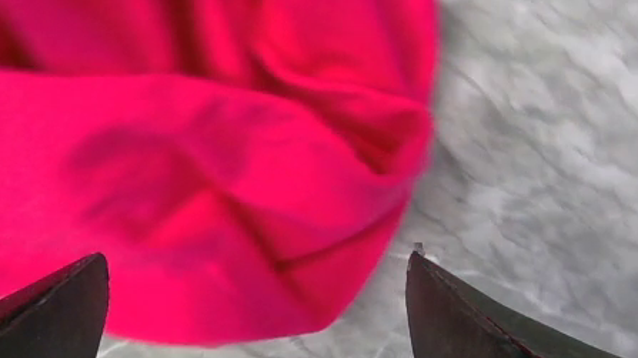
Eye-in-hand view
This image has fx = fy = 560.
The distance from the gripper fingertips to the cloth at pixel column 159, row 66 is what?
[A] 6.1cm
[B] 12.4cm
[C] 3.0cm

A

